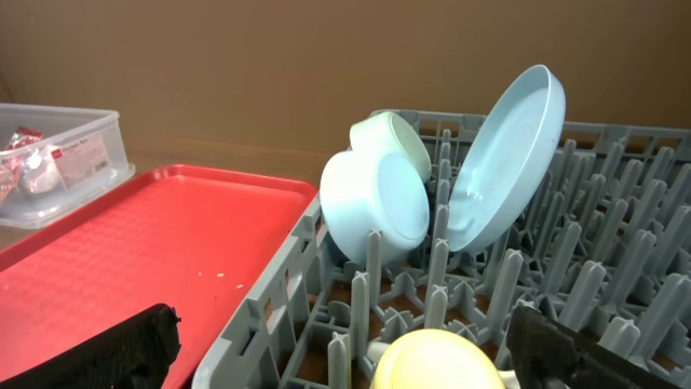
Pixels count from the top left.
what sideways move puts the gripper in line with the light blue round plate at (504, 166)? right by 6.7 in
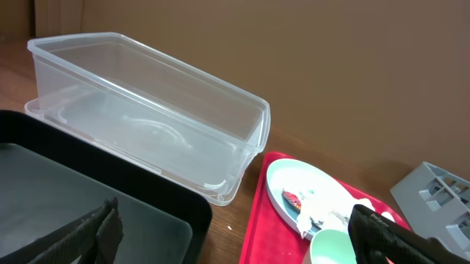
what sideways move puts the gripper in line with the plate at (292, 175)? right by 4.3 in
